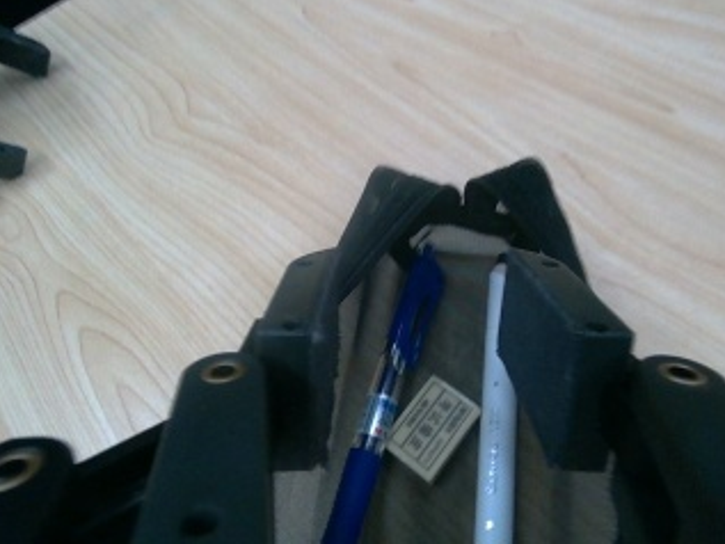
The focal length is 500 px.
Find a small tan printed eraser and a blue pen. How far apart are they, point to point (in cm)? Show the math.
Small tan printed eraser: pixel (435, 428), depth ≈ 18.0 cm
Blue pen: pixel (392, 373), depth ≈ 19.1 cm
Offset across the image ≈ 2.3 cm
Depth offset = 19.1 - 18.0 = 1.1 cm
Distance = √(offset across the image² + depth offset²) = √(2.3² + 1.1²) = 2.5 cm
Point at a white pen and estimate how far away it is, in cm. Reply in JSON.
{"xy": [495, 430], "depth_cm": 17.8}
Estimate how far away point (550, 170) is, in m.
0.243
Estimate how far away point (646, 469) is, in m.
0.063
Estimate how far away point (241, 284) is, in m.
0.236
